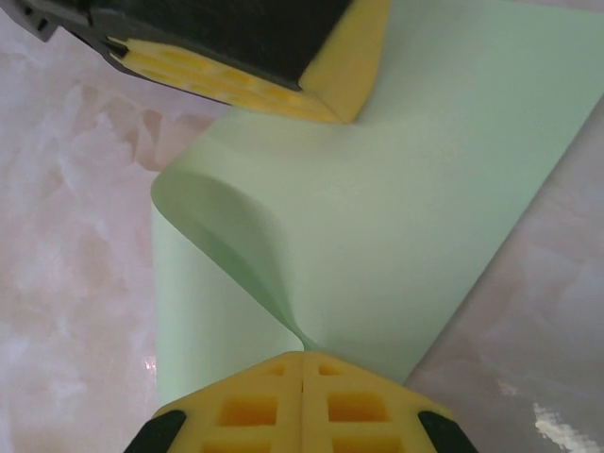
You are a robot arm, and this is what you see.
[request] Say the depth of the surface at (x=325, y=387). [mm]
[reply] 71 millimetres
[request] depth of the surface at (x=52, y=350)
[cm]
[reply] 13.0 centimetres
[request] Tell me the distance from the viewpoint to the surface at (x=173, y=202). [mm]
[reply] 126 millimetres
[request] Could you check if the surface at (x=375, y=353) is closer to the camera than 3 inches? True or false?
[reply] false
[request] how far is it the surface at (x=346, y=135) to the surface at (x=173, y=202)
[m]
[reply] 0.062 metres
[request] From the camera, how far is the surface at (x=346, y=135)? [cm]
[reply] 11.5 centimetres
